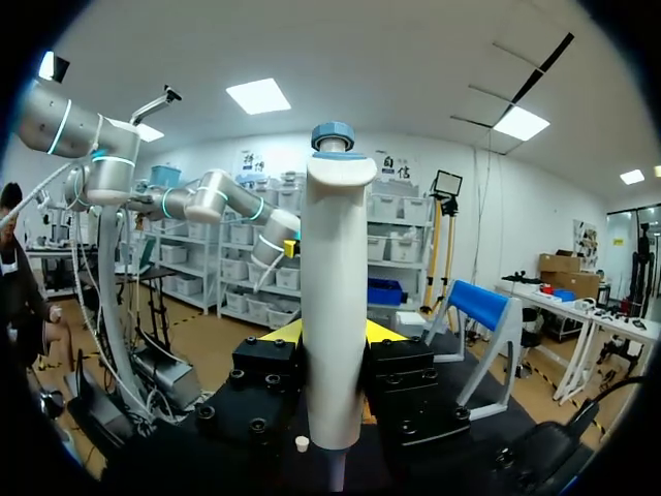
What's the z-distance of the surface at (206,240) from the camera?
92.0 in.
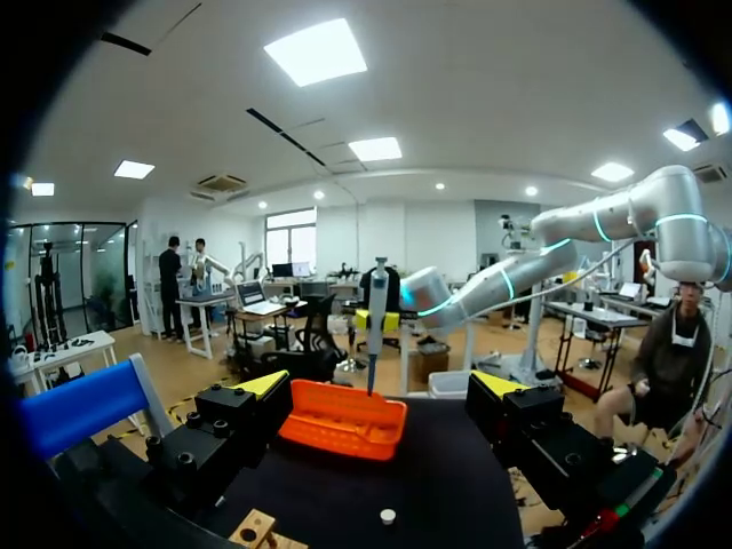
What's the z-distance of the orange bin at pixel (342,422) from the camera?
20.8 in.
